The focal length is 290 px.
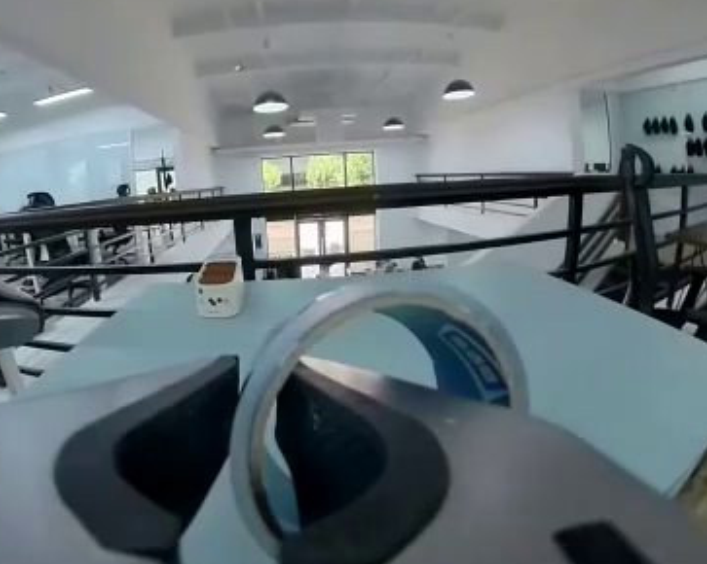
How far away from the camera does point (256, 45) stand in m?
3.74

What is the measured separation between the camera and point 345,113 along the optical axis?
6.09 m

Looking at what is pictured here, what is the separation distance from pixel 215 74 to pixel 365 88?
326.6cm

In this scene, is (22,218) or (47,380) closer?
(47,380)

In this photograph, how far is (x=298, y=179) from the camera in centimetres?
595.9

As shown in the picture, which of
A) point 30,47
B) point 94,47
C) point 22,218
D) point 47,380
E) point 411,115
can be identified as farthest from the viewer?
point 411,115

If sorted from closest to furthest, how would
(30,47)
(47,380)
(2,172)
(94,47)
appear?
(47,380)
(30,47)
(94,47)
(2,172)

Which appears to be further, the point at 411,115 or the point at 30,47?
the point at 411,115

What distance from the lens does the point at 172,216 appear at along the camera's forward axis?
796mm

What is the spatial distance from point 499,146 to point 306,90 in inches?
160.07

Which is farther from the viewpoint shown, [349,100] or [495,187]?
[349,100]

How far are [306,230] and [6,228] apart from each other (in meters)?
7.40

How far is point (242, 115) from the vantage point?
17.619 feet

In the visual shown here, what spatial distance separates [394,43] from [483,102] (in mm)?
2127

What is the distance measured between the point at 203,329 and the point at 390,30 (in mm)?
5593

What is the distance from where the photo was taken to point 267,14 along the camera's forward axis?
10.079ft

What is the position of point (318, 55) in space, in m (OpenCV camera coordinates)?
(-0.393, -4.069, 4.350)

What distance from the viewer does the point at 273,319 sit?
65.2 cm

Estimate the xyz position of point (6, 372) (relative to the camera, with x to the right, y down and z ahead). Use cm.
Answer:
(-115.1, 42.8, 59.0)

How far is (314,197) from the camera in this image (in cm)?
90.1

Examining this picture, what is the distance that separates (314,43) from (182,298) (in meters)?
5.36

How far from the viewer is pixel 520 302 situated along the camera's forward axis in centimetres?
74.2

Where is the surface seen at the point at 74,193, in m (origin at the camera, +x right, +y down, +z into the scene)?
(-5.057, -1.422, 3.632)
